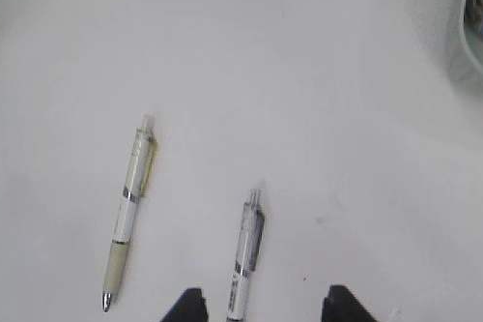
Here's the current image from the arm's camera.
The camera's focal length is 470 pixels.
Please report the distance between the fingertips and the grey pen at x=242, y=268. approximately 21.4 cm
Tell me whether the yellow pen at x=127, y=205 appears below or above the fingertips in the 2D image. above
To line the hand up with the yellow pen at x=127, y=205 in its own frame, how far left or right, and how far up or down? 9.4 cm left, 7.3 cm down
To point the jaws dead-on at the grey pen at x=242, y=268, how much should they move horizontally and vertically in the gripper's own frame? 1.1 cm left, 10.8 cm down
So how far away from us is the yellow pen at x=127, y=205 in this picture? approximately 34.6 cm
